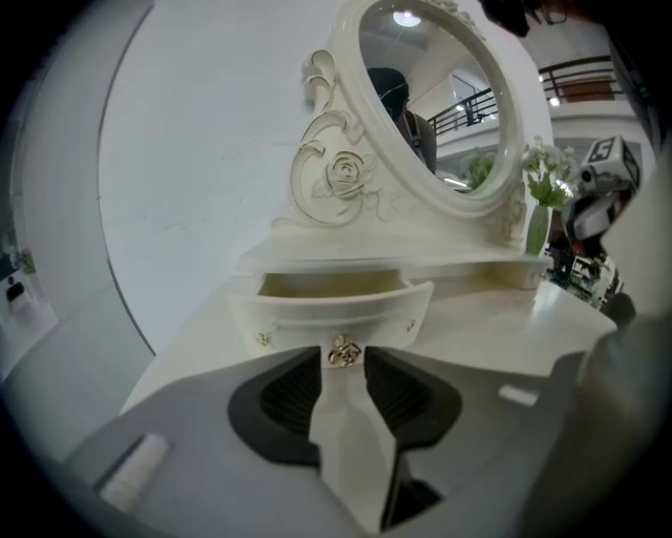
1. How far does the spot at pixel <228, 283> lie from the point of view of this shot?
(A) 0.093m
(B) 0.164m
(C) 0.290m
C
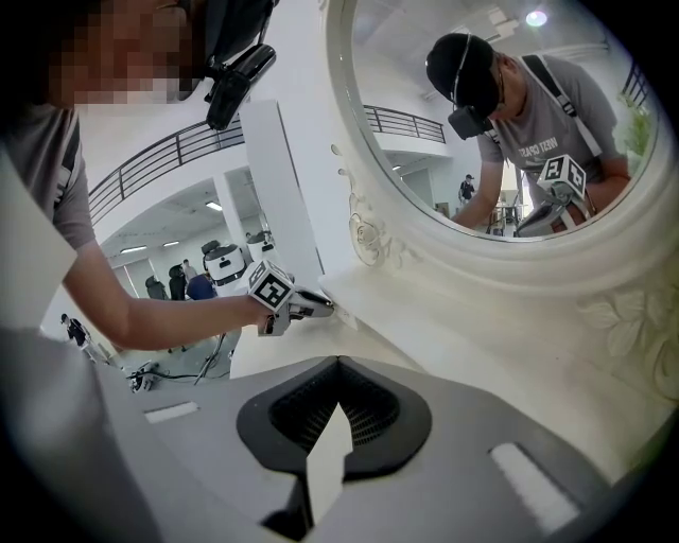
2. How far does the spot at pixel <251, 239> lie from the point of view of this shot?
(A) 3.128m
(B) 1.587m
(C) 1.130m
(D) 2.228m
D
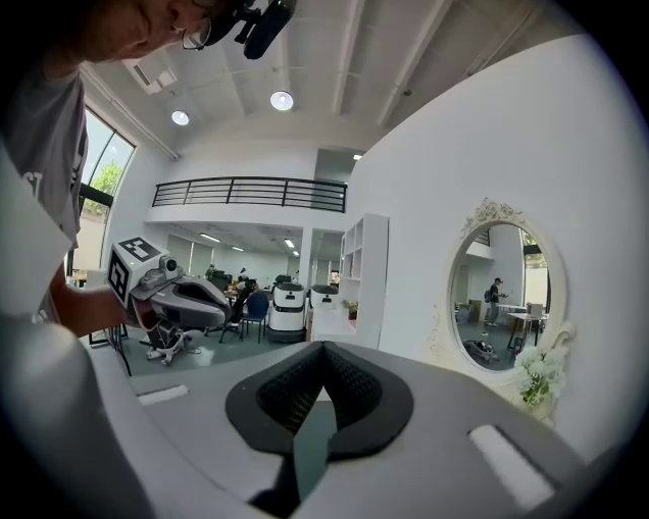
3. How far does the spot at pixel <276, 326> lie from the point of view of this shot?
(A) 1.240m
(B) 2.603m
B
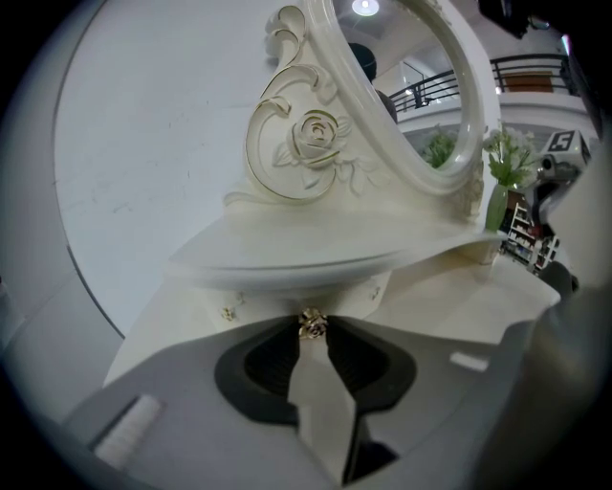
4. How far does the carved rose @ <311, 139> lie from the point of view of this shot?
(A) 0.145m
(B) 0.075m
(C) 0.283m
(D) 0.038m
A
